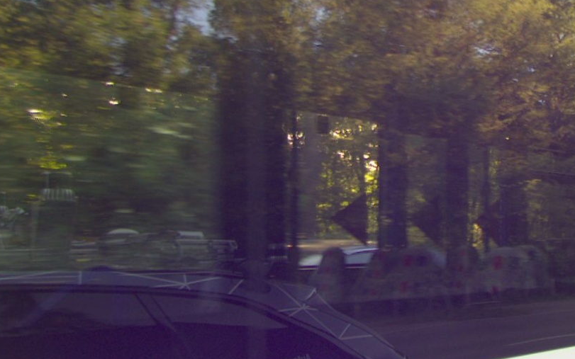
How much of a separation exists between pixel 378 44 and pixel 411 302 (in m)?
2.50

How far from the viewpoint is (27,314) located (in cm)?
264

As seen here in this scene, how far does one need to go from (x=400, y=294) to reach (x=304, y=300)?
69 centimetres

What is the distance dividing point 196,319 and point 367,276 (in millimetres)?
1337

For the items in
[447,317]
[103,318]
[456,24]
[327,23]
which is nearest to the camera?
[327,23]

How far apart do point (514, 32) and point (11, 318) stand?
190cm

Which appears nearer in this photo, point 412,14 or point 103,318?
point 412,14

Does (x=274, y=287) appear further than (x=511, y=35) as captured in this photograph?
Yes

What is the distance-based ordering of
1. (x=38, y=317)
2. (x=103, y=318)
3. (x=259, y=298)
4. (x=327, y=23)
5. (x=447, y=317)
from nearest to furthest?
(x=327, y=23) < (x=38, y=317) < (x=103, y=318) < (x=259, y=298) < (x=447, y=317)

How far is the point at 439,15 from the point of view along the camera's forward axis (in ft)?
5.71

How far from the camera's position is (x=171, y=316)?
13.0 feet

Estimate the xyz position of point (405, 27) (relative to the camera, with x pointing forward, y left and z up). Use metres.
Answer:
(1.68, -0.28, 0.34)

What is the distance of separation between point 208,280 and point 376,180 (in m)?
2.65

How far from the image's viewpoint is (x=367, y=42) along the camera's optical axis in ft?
5.95

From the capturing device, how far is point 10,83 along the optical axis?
1394mm

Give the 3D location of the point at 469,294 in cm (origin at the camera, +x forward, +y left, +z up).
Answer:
(445, -119, -72)

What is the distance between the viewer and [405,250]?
13.5ft

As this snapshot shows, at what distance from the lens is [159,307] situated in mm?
3868

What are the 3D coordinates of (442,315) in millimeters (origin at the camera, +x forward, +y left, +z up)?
(4597, -1044, -881)

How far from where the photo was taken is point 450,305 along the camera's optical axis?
4.56 m

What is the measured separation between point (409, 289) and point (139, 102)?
2881 millimetres

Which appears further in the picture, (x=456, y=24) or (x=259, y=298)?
(x=259, y=298)

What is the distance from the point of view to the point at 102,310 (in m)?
3.69
